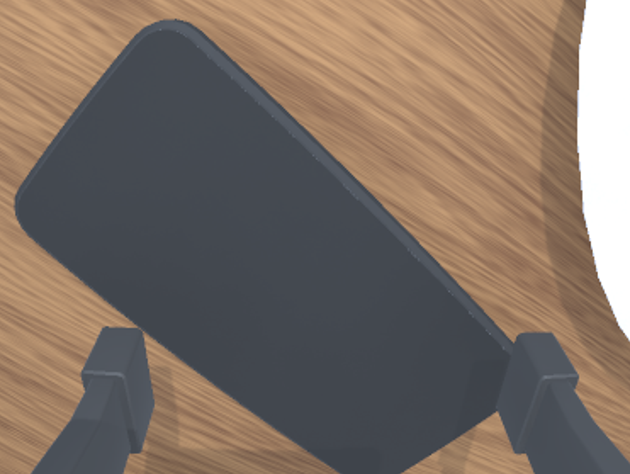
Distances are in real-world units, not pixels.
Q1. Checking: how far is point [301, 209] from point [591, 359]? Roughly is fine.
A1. The vector from point [301, 209] to point [591, 359] has a length of 11 cm.

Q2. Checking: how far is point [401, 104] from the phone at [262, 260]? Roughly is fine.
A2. The vector from point [401, 104] to the phone at [262, 260] has a length of 5 cm.

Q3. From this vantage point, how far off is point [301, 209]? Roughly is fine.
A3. The image puts point [301, 209] at a depth of 14 cm.

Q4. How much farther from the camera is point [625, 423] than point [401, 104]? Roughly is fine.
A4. Seen from the camera, point [625, 423] lies further off than point [401, 104] by about 5 cm.

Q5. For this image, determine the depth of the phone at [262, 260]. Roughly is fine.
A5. The phone at [262, 260] sits 14 cm from the camera.

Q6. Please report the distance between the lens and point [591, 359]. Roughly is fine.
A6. In camera coordinates, point [591, 359] has a depth of 17 cm.

